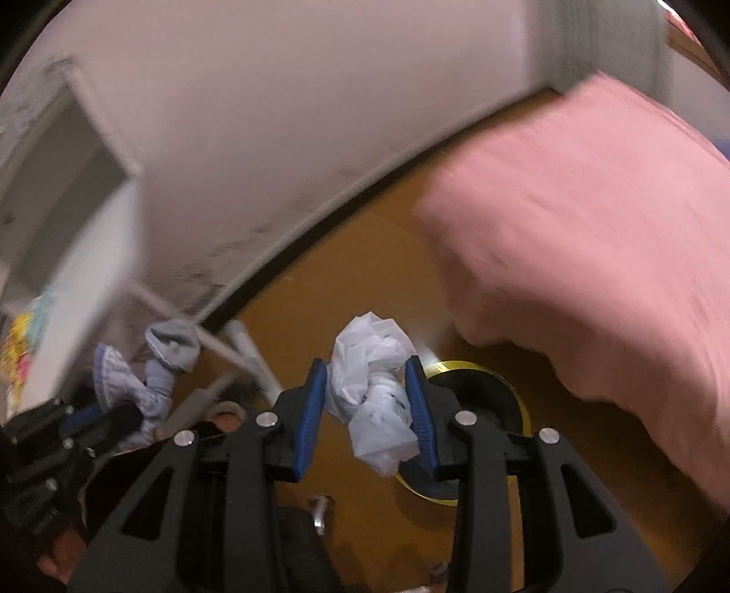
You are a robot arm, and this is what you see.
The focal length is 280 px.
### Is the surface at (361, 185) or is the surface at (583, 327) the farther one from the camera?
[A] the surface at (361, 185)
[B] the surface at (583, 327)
[A] the surface at (361, 185)

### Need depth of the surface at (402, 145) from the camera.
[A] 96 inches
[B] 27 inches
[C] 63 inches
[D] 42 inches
[D] 42 inches

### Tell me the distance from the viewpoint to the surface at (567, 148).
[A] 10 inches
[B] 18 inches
[B] 18 inches

